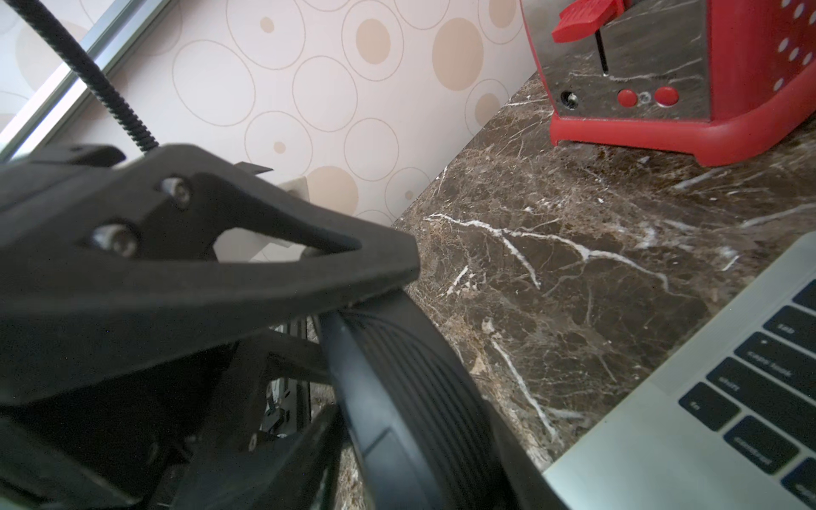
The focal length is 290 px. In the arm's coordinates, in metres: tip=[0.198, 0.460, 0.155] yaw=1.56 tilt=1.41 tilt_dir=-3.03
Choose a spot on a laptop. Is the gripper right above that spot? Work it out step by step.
Laptop: pixel (706, 440)
Going straight down, the gripper lands at: (408, 416)
Offset right in the image ≈ 0.084 m
Offset up in the image ≈ 0.014 m (measured in the arm's xy plane; from this camera angle, the point appears below the landing spot)
Image right, in the arm's axes = (cos(yaw), sin(yaw)) = (cos(1.56), sin(1.56)) = (0.011, 1.000)
Image up, in the arm's axes = (-sin(yaw), cos(yaw)) = (-1.000, 0.011)
Move = offset right × image right + offset up × image up = 0.084 × (0.011, 1.000) + 0.014 × (-1.000, 0.011) = (-0.013, 0.084) m
New position = tip + move = (0.198, 0.460) + (-0.013, 0.084) = (0.185, 0.544) m
Distance to move = √((-0.013)² + 0.084²) = 0.085 m
Lined up (within 0.02 m)? 0.085 ≥ 0.02, so no
